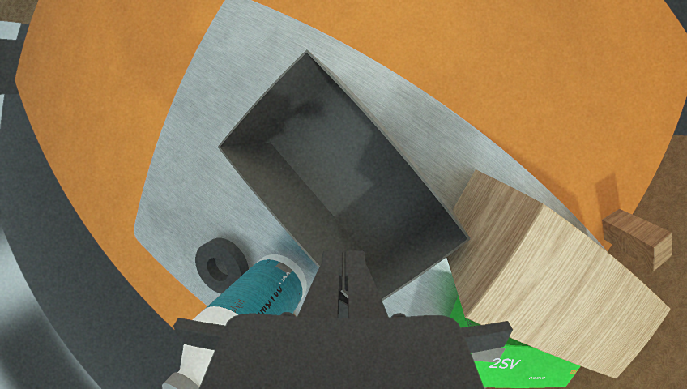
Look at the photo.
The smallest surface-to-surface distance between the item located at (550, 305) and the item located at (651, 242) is 2 centimeters.
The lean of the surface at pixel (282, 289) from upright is 0°.
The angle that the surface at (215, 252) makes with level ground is 0°.
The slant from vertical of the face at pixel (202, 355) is 29°.
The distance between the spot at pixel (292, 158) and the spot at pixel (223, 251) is 14 centimeters.
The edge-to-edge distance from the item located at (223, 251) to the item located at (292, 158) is 12 centimeters.
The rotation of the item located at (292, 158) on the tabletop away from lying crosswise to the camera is 48°.
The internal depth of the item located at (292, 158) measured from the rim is 9 centimeters.
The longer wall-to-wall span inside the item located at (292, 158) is 17 centimeters.
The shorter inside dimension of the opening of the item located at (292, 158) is 10 centimeters.
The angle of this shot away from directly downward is 16°.
